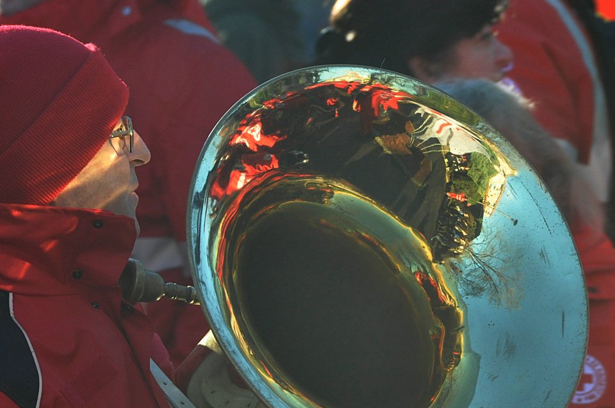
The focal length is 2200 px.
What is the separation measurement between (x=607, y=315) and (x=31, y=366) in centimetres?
187

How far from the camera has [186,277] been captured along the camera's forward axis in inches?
214

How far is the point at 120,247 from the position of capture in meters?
3.57

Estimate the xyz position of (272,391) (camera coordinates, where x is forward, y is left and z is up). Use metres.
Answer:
(3.32, 0.05, -0.28)

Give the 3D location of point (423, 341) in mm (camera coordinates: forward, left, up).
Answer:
(3932, -207, -245)

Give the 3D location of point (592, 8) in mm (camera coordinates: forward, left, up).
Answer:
(6575, -851, 586)

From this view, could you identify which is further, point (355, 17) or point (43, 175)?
point (355, 17)

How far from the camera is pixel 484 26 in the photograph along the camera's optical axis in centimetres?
549

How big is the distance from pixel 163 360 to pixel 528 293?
679mm

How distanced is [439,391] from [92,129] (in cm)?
78

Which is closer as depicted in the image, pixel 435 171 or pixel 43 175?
pixel 43 175

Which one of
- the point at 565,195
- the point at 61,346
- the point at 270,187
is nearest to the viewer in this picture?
the point at 61,346

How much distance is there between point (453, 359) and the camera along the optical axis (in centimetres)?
391

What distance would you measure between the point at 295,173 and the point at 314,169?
4cm

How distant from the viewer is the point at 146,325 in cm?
378

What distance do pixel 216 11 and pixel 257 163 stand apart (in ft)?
26.2

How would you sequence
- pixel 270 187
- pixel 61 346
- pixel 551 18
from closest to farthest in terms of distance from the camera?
pixel 61 346, pixel 270 187, pixel 551 18

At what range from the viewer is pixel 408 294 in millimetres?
4009

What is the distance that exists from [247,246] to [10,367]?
30.7 inches

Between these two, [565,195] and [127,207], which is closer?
[127,207]

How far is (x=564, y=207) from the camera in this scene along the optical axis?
478 cm

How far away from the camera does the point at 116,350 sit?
11.4ft

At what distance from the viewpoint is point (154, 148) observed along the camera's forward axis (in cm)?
568
